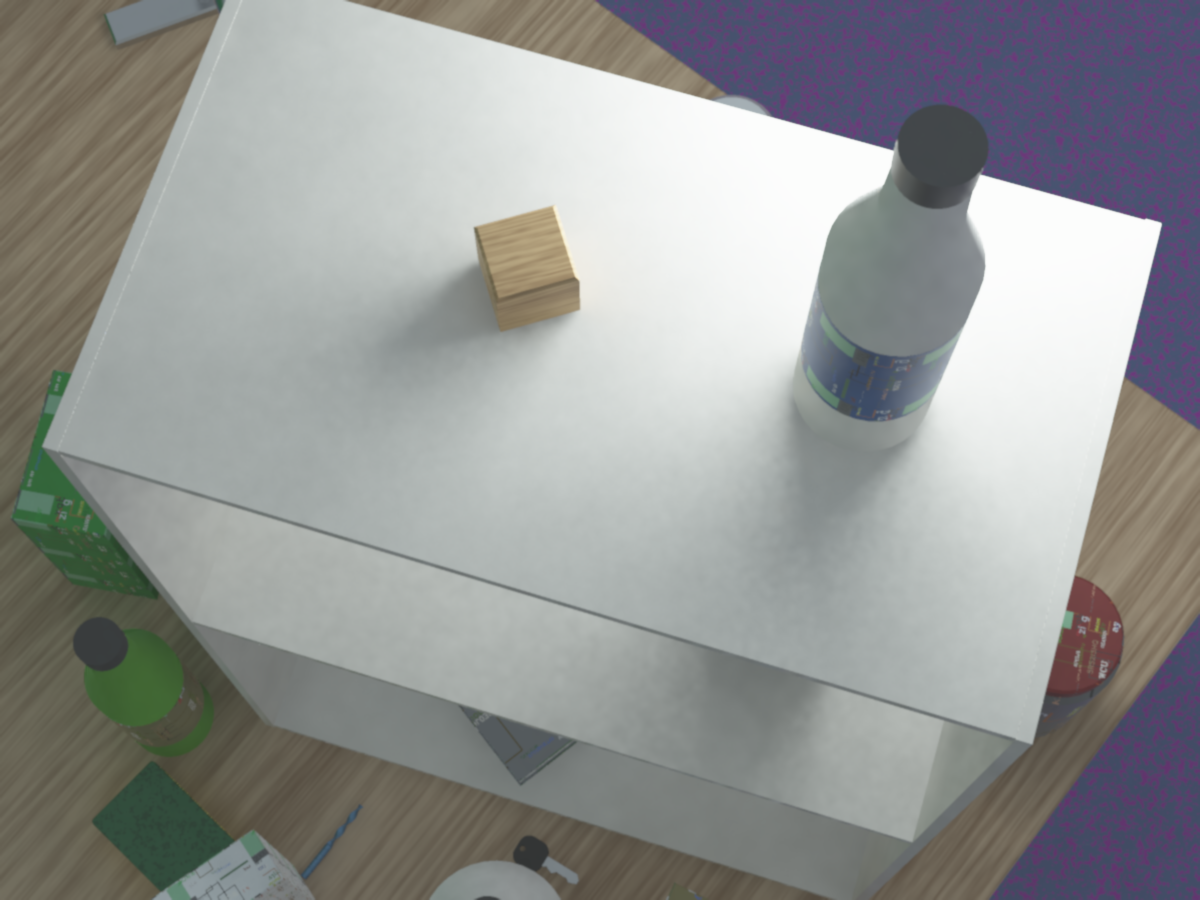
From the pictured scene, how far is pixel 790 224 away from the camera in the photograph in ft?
3.08

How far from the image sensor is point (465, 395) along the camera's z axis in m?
0.91

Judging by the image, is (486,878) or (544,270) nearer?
(544,270)

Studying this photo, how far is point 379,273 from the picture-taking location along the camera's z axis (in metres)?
0.93

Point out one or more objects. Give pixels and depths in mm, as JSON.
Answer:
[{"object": "bottle", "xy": [895, 288], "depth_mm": 757}, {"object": "cube", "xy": [528, 268], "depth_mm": 893}]

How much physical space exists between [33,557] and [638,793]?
0.47 meters

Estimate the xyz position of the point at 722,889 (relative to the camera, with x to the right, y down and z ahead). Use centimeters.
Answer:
(8.5, 30.4, 146.6)

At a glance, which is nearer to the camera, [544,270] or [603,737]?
[544,270]

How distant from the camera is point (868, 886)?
135.5 centimetres

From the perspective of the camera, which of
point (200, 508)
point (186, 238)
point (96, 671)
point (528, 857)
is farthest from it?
point (528, 857)

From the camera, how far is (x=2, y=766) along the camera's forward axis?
58.83 inches

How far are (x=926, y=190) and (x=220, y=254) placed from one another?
1.194 feet

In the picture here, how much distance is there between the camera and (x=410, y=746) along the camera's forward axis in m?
1.49

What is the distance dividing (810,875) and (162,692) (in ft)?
1.50

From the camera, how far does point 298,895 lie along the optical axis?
1.37 m

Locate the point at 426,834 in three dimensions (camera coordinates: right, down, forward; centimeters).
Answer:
(-12.1, 26.8, 147.8)

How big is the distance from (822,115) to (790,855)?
1213 mm

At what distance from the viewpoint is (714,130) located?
0.95m
